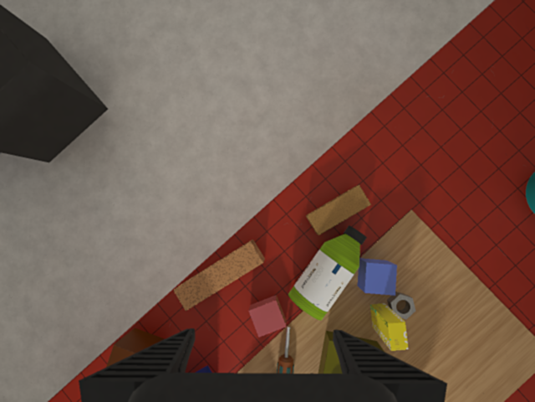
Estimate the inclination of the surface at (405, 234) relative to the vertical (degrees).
Approximately 90°

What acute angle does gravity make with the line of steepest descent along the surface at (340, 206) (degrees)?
Approximately 90°

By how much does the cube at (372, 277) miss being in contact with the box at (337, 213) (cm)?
Approximately 6.4 centimetres

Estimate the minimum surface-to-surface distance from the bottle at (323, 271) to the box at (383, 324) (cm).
Approximately 5.5 centimetres

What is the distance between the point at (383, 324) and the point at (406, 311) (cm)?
Approximately 6.8 centimetres

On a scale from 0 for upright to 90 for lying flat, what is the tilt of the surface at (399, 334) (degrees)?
Approximately 90°

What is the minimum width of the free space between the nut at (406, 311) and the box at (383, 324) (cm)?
Approximately 0.5 centimetres

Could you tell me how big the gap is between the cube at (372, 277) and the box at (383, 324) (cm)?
Approximately 2.2 centimetres

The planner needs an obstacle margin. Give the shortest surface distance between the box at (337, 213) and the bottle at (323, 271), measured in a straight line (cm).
Approximately 1.0 centimetres

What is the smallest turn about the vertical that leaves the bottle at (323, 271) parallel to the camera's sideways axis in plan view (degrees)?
Approximately 55°

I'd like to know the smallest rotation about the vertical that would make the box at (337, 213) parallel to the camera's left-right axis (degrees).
Approximately 30°

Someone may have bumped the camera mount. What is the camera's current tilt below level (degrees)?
Approximately 87°

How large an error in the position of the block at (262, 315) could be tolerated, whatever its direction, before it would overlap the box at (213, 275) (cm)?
Approximately 4.8 centimetres

